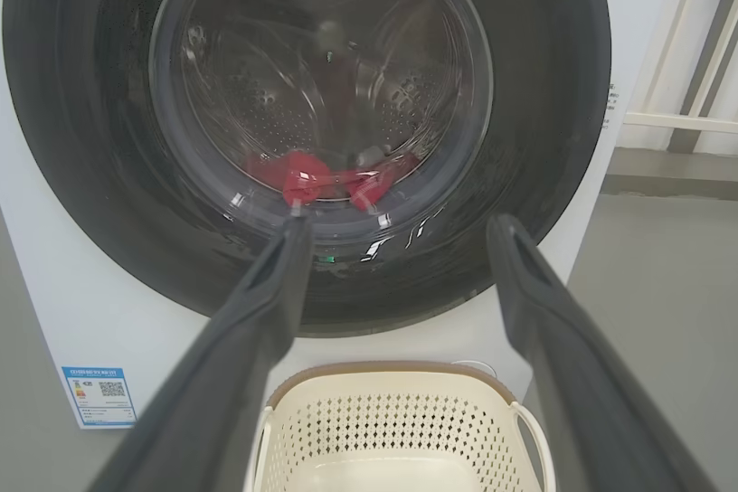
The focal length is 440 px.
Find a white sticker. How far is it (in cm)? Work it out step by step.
Position in the image: (99, 391)
Opposite edges: (70, 397), (129, 397)
Apparent size = 129 - 70 = 59 px
Physical size ≈ 7.0 cm
Distance = focal length · physical size / apparent size = 440 · 7.0 / 59 = 52.2 cm
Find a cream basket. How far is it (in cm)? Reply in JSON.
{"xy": [373, 427], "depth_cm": 59.1}
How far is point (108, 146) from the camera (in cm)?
37.3
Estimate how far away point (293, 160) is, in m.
0.520
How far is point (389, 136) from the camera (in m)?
0.502
